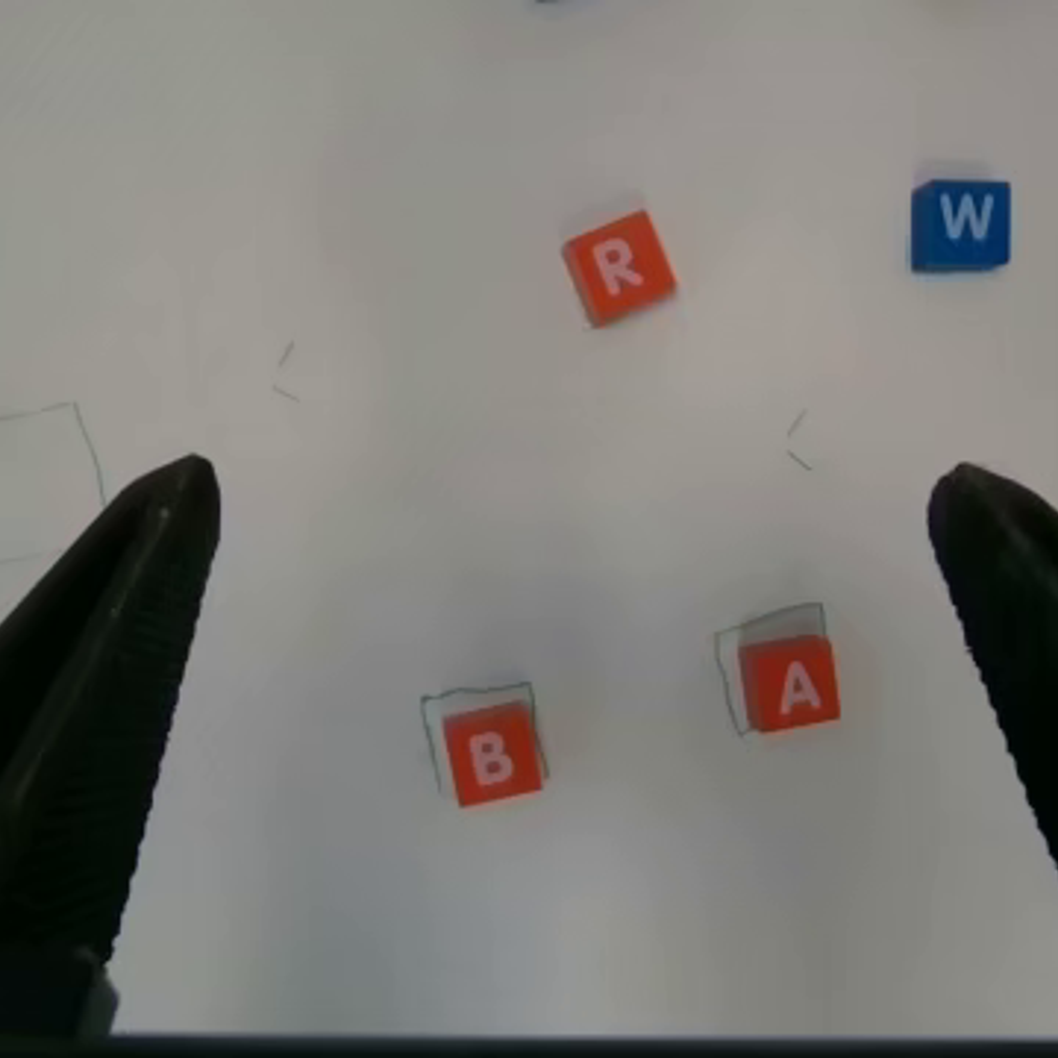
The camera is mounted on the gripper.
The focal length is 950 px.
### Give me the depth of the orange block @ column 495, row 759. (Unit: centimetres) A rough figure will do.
33cm.

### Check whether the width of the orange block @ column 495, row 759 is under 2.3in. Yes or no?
Yes.

